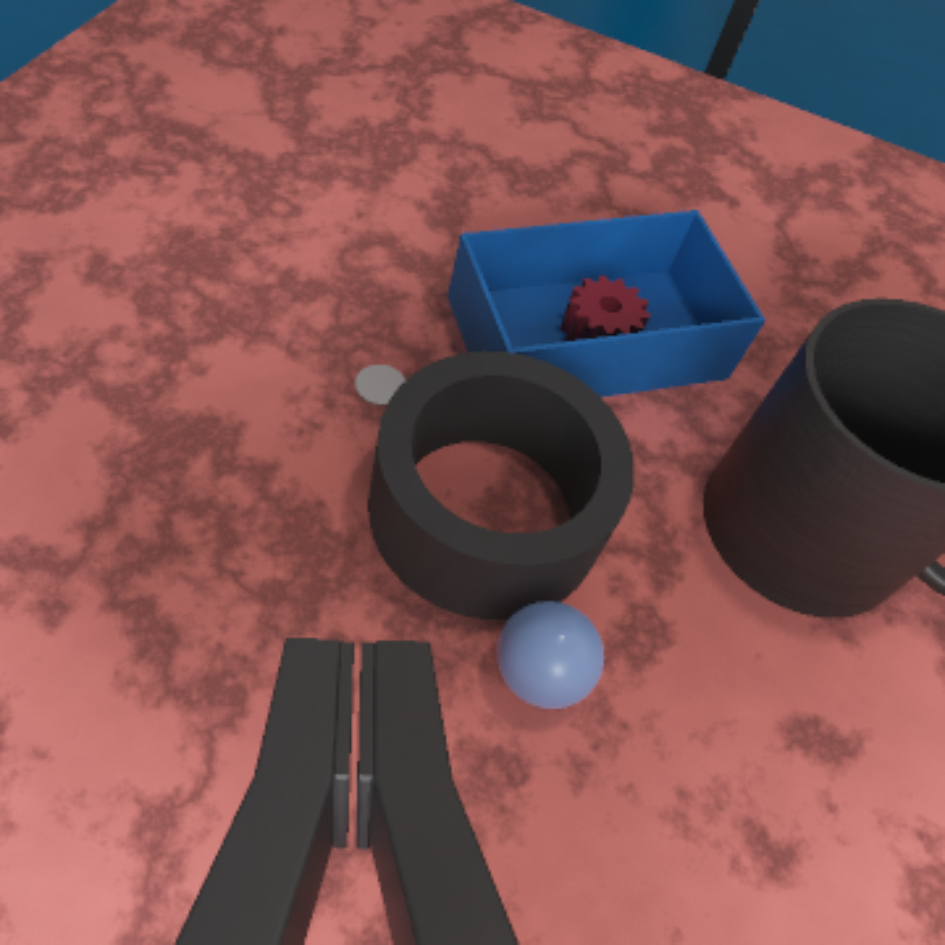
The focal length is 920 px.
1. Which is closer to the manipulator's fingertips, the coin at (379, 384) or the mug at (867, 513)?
The mug.
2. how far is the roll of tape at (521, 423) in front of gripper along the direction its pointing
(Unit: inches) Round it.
10 in.
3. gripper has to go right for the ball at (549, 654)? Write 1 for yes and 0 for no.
1
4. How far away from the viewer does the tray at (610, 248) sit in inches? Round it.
18 in.
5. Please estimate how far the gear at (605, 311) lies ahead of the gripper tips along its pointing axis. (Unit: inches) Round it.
12 in.
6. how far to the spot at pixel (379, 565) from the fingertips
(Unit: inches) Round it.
9 in.
